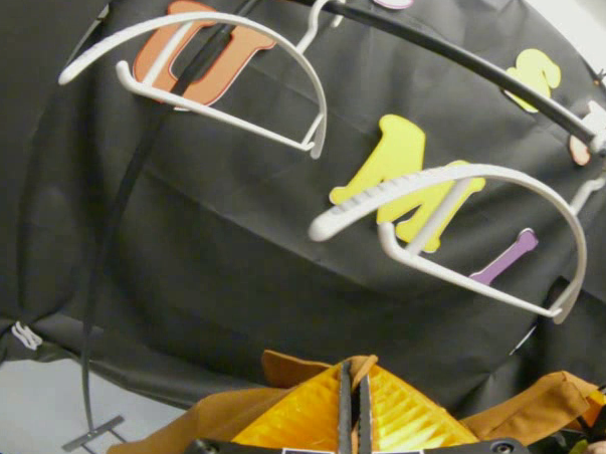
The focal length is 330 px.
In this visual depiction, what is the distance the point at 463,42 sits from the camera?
1.995 feet

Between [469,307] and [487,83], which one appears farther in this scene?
[469,307]

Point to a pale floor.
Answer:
[18,405]

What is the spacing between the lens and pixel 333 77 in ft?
2.11

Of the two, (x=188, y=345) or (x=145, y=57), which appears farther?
(x=188, y=345)

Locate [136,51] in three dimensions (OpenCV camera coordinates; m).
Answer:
(-0.430, -0.468, 0.591)

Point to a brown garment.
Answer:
[171,453]

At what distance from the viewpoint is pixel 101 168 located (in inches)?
27.10

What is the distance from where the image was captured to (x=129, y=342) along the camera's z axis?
86.6 centimetres

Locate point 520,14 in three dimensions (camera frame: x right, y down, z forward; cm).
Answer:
(56.7, -69.3, 55.0)

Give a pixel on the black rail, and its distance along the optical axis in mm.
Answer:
(480, 71), 203 mm

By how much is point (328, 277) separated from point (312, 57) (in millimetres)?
593

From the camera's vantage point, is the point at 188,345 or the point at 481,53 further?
the point at 188,345

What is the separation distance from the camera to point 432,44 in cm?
21.4

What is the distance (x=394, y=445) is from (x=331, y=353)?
34.91 inches

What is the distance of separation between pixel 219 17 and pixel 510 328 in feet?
3.80

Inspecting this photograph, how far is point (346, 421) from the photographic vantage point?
3.39 inches

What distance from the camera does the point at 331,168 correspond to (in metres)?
0.70

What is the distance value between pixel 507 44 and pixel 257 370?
4.282 ft

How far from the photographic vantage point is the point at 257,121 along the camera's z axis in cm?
66.4
